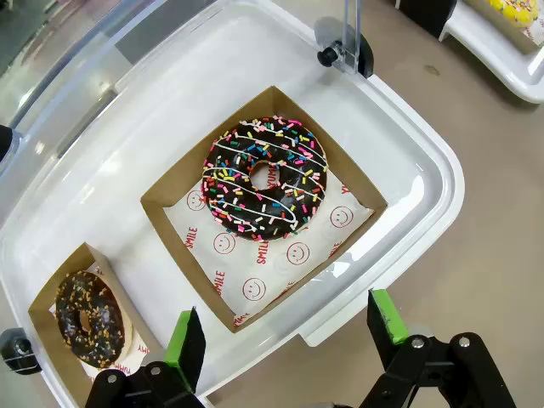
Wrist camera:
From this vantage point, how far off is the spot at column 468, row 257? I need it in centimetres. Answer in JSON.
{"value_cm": 22.0}
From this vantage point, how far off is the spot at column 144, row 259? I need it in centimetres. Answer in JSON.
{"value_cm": 25.7}
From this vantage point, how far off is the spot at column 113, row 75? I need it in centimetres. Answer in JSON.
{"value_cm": 26.2}
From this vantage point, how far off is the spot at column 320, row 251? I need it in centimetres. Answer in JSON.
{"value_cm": 22.7}
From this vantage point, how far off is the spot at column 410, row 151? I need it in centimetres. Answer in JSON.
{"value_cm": 22.2}
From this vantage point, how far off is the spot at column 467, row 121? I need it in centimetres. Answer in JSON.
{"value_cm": 23.5}
